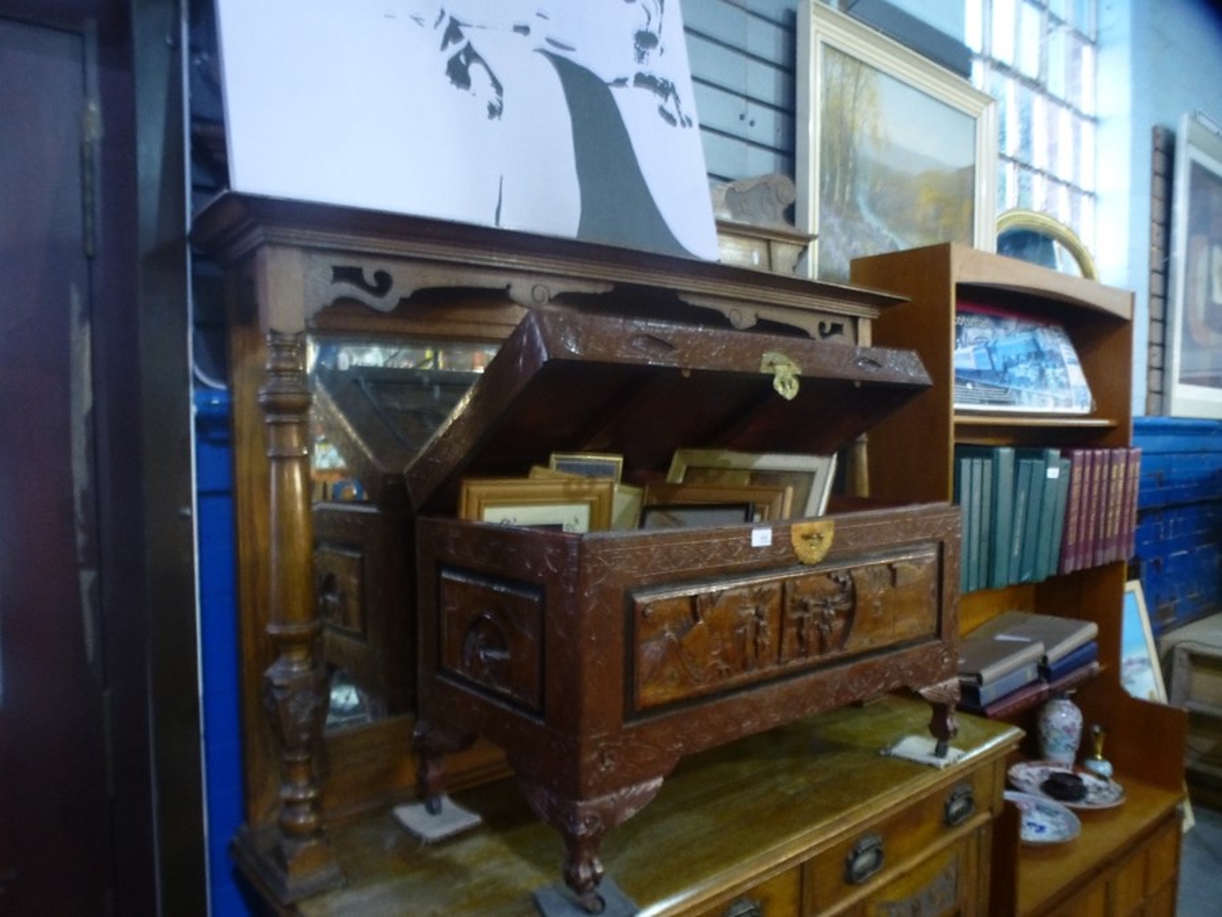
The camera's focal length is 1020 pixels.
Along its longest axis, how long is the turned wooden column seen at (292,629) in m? 0.74 m
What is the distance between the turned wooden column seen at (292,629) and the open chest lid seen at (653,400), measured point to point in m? 0.64 m
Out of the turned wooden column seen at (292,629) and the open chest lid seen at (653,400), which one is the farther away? the open chest lid
